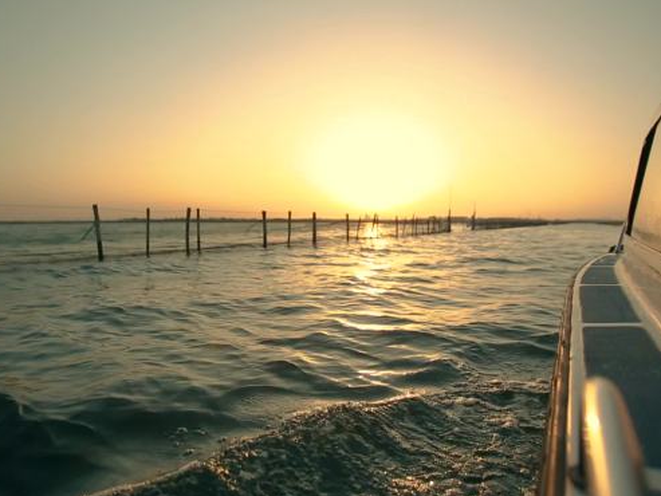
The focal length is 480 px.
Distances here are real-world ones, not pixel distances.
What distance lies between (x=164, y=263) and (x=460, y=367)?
1334 centimetres

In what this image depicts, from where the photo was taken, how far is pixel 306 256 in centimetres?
1965

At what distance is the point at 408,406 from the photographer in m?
3.69

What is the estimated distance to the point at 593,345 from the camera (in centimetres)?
236

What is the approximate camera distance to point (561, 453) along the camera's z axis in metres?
1.46

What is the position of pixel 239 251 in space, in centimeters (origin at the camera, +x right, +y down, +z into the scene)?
(-432, 16, 2231)

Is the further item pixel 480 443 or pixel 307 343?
pixel 307 343

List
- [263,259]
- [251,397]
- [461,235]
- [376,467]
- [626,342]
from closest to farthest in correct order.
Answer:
[626,342] < [376,467] < [251,397] < [263,259] < [461,235]

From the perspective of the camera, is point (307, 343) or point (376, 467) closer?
point (376, 467)

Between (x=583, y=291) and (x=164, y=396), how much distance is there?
3.54 meters

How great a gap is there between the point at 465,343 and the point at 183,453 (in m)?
3.67

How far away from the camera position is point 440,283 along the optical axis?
36.1 feet

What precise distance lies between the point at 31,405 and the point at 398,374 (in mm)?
3075

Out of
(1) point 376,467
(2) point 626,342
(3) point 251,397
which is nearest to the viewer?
(2) point 626,342

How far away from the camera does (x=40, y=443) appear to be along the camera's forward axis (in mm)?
3021

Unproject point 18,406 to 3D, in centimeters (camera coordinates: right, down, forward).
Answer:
(-237, 120, 353)

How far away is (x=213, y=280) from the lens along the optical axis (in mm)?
11333

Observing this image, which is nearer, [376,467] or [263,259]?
[376,467]

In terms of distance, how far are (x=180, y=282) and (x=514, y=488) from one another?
9.63 metres

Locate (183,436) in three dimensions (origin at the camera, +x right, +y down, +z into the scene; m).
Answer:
(-1.00, 1.27, 3.18)

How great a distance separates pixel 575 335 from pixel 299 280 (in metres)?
9.14

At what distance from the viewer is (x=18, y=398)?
371cm

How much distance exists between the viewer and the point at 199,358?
4.95 meters
